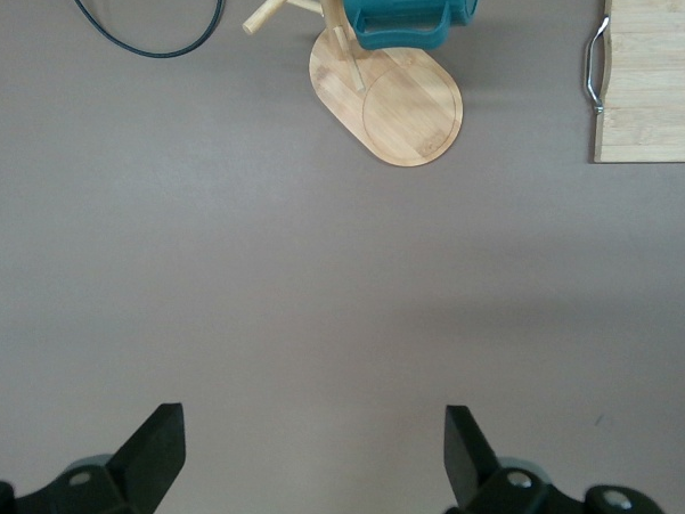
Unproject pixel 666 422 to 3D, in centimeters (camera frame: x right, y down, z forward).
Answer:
(45.8, 23.4, 61.6)

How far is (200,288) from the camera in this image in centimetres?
62.6

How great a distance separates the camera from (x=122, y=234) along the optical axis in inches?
24.49

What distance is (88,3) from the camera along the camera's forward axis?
1.928 ft

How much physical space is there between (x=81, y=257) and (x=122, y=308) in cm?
9.3

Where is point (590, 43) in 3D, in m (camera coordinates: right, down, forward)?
(0.315, -0.270, 0.560)

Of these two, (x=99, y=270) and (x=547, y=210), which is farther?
(x=99, y=270)

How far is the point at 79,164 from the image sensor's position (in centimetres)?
61.3

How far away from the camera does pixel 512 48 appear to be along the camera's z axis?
56.8 cm

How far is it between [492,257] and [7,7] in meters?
0.732

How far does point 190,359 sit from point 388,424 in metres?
0.302

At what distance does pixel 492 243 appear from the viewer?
59.9 cm

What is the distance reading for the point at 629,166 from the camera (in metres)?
0.578

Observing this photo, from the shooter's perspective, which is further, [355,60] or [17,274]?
[17,274]

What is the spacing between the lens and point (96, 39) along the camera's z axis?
0.592 meters

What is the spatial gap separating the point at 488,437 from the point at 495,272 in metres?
0.240

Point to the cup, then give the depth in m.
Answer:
[413, 10], 0.352 m
